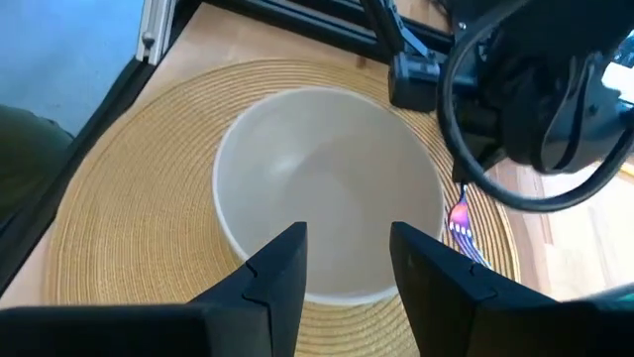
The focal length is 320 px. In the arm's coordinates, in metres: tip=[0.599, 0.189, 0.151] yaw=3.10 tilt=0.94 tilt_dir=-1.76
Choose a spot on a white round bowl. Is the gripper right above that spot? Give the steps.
White round bowl: pixel (328, 188)
Spot straight below the gripper: (299, 310)
Gap right in the picture ~ 0.020 m
Gap up in the picture ~ 0.098 m
Picture right, in the arm's axes = (cos(yaw), sin(yaw)) = (cos(3.10), sin(3.10)) = (-0.999, 0.042)
Picture up, in the arm's axes = (-sin(yaw), cos(yaw)) = (-0.042, -0.999)
Move = gap right * picture right + gap up * picture up = 0.020 * (-0.999, 0.042) + 0.098 * (-0.042, -0.999) = (-0.024, -0.097) m
New position = tip + move = (0.599, 0.189) + (-0.024, -0.097) = (0.575, 0.092) m
Length of the move = sqrt((-0.024)**2 + (-0.097)**2) = 0.100 m
Lined up (within 0.02 m)? 0.100 >= 0.02, so no
